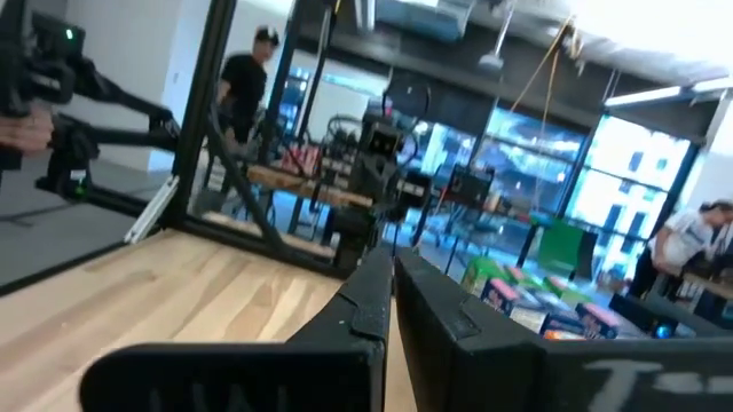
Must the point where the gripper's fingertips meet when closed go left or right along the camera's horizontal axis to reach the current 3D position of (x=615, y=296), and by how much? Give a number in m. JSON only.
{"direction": "right", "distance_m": 2.229}

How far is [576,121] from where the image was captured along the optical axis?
422.0 centimetres

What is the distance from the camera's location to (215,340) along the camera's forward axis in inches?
17.79

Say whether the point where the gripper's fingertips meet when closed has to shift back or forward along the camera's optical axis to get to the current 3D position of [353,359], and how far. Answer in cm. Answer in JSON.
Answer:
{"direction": "back", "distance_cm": 7.5}

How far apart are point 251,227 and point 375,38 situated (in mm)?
3802

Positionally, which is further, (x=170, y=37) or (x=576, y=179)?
(x=576, y=179)

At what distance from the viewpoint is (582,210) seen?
4431 millimetres

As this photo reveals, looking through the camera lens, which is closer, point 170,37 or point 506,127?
point 170,37

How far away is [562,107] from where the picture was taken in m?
4.204

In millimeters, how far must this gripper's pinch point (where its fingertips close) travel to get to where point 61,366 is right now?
403

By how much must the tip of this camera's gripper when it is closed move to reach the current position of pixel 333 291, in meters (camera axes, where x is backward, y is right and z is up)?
(-0.588, -0.069, -0.148)

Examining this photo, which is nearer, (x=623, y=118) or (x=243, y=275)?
(x=243, y=275)

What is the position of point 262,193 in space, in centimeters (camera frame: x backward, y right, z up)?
(-186.2, -51.0, 4.3)

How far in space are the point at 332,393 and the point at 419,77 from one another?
442.9 centimetres

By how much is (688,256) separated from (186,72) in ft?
16.477

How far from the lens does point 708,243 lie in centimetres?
323.7

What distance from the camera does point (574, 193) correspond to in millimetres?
4350

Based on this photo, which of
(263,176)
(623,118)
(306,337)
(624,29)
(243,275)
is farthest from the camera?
(623,118)

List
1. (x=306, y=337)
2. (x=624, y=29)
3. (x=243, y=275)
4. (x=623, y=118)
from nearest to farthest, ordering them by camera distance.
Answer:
(x=306, y=337), (x=243, y=275), (x=624, y=29), (x=623, y=118)

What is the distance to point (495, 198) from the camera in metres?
4.031

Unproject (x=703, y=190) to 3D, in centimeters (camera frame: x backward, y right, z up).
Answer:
(-413.2, 380.5, 13.3)

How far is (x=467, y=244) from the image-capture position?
14.023ft

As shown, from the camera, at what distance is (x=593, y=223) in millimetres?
4447

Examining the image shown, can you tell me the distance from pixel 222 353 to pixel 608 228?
5.316 meters

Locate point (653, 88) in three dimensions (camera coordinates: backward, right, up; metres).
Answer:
(-4.097, 3.213, 1.267)

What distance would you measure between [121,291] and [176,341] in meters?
0.130

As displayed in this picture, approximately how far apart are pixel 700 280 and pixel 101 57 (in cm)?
555.3
